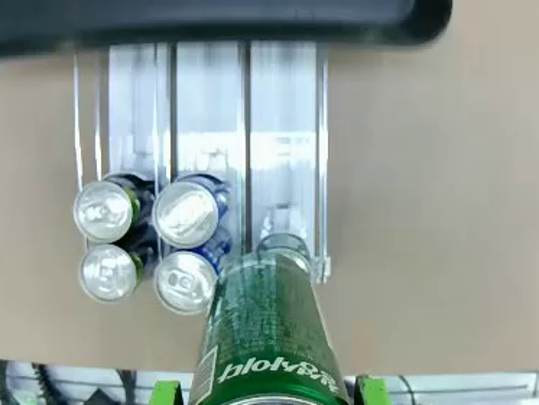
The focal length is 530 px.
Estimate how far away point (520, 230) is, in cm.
54.1
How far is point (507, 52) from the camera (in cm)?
50.4
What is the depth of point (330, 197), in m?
0.537
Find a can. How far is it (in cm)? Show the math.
Pixel: (190, 207)
Edges: (160, 192), (217, 225)
Span in the image = √((217 - 160)² + (225 - 192)²) = 66 px
Actual span ≈ 5.2 cm
Depth = focal length · actual span / span in the image = 530 · 5.2 / 66 = 41.8 cm
